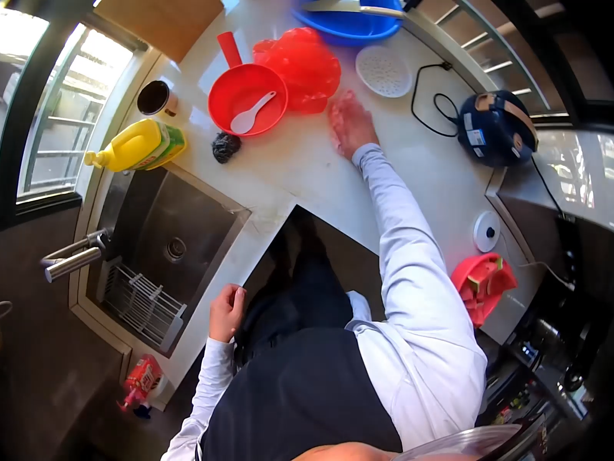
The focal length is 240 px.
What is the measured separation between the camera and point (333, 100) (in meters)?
0.552

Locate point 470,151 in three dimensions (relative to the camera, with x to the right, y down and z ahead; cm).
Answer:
(51.6, -24.4, 57.8)

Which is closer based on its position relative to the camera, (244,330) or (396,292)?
(396,292)

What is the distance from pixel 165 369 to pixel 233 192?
0.794 metres

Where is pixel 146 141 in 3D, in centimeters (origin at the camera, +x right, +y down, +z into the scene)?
(-30.6, -17.6, 35.7)

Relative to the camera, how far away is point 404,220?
1.307ft

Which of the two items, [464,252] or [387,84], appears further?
[464,252]

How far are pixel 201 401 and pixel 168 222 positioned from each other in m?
0.681

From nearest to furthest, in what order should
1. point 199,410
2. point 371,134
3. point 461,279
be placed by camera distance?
1. point 199,410
2. point 371,134
3. point 461,279

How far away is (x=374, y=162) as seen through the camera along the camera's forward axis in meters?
0.506

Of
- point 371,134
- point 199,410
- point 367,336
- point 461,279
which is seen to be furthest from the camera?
point 461,279

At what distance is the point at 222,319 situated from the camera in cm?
44.5

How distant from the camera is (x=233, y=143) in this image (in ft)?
1.636

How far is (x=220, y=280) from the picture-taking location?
62.8 centimetres

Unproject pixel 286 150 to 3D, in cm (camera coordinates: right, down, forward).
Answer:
(-5.0, -20.5, 58.6)

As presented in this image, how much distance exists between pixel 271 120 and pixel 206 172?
0.217 metres

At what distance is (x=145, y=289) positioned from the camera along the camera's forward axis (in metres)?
0.659

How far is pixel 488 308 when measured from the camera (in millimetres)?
668

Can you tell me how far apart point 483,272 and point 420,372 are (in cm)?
56.9

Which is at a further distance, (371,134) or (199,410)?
(371,134)

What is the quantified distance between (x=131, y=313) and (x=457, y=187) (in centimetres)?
125.4

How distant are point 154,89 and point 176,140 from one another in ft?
0.582

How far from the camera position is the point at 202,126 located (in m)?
0.562
